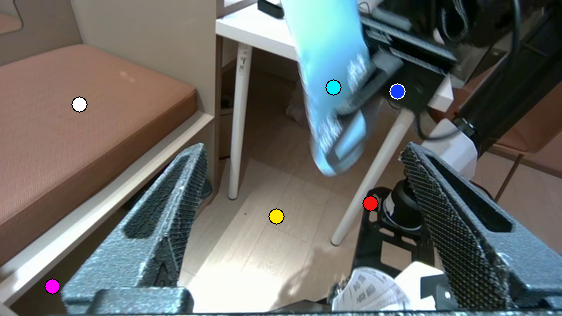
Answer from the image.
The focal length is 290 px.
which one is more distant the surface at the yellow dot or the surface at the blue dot surface at the yellow dot
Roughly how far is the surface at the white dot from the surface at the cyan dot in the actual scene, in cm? 75.0
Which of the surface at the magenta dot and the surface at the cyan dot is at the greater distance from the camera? surface at the magenta dot
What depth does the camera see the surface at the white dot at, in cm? 70.3
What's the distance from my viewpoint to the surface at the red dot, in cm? 59.4
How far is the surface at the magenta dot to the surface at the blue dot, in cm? 101.9
